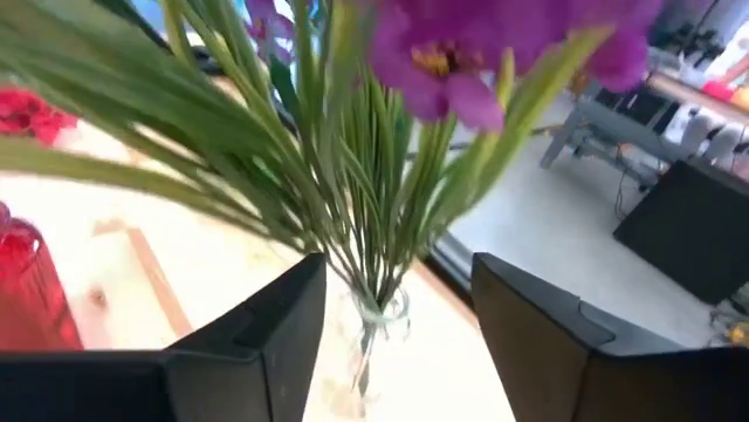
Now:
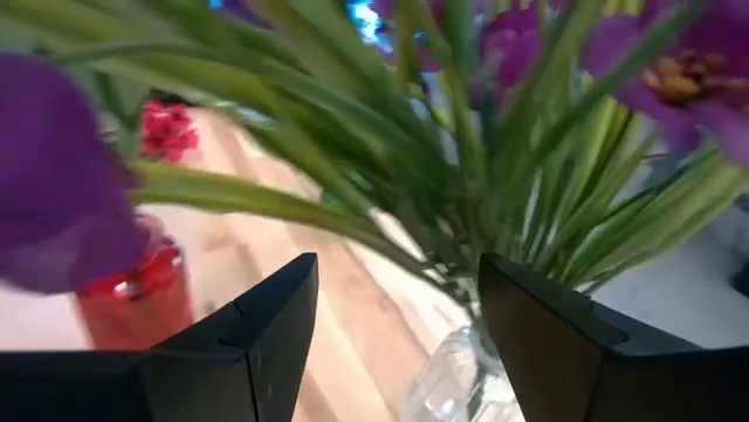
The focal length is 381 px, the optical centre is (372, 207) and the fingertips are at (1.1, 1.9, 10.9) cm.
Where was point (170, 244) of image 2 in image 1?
[26, 227]
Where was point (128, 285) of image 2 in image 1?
out of view
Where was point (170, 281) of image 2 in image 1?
[30, 267]
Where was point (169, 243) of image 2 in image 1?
[24, 226]
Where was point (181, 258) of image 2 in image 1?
[40, 241]
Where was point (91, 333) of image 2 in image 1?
out of view
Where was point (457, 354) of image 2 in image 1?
[344, 314]
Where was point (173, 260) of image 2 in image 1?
[32, 244]
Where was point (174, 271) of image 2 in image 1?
[36, 255]
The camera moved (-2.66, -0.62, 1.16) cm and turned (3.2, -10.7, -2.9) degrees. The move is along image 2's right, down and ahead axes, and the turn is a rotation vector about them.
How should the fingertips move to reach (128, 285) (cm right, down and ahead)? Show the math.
Match in image 1: out of view, so can't triangulate
Depth by eye ≈ 18.6 cm
Right of the camera ≈ -12.1 cm
Down from the camera ≈ 3.9 cm
From the fingertips = (right, down, depth) − fingertips = (-12.1, 3.9, 18.6) − (1.1, 1.9, 10.9) = (-13.2, 2.0, 7.7) cm
If I closed now, would that point be between the fingertips? no
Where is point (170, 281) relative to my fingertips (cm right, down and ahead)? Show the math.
Match in image 1: (30, 267)
Lens distortion: small, but there's too little parallax to triangulate reliably
Depth by eye ≈ 19.9 cm
Right of the camera ≈ -10.7 cm
Down from the camera ≈ 3.9 cm
From the fingertips = (right, down, depth) − fingertips = (-10.7, 3.9, 19.9) − (1.1, 1.9, 10.9) = (-11.8, 2.0, 9.0) cm
If I closed now, would that point be between the fingertips? no
